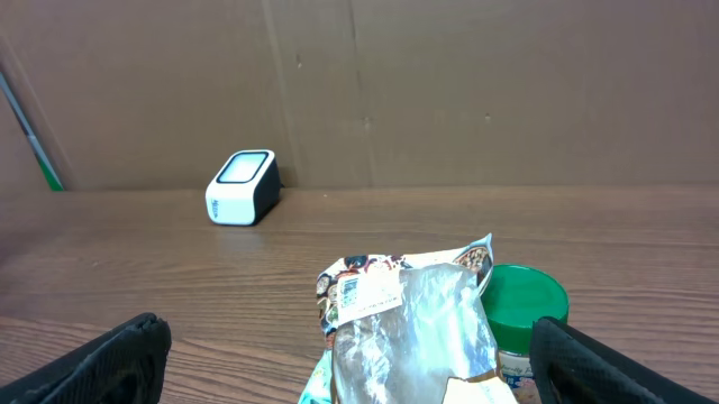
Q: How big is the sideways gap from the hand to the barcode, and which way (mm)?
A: Left 6 mm
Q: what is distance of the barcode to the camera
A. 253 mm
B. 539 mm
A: A
